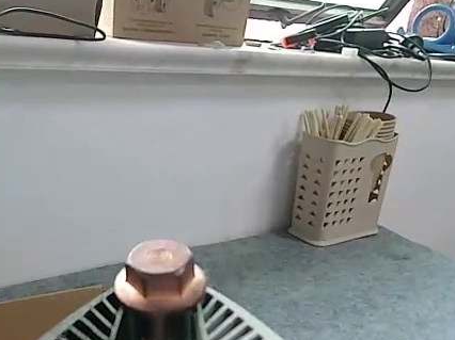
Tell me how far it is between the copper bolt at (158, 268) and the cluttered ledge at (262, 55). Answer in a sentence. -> Measured in 3D, the distance from the copper bolt to the cluttered ledge is 551 millimetres.
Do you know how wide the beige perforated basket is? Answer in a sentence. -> The estimated width of the beige perforated basket is 142 millimetres.
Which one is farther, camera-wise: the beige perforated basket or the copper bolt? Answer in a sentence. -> Between the beige perforated basket and the copper bolt, the one lying at greater depth is the beige perforated basket.
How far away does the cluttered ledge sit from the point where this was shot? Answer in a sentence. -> The photo places the cluttered ledge at a depth of 604 millimetres.
